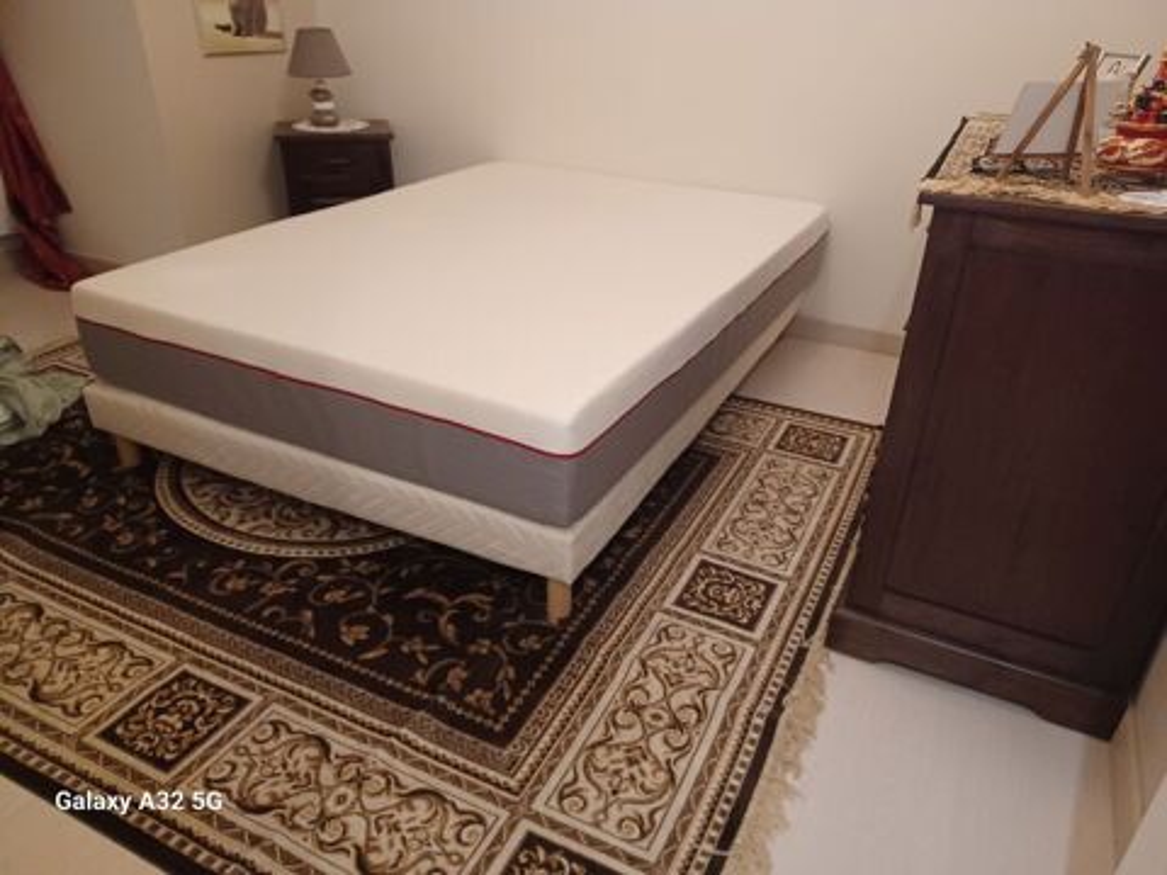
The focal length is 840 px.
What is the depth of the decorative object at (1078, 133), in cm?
138.3
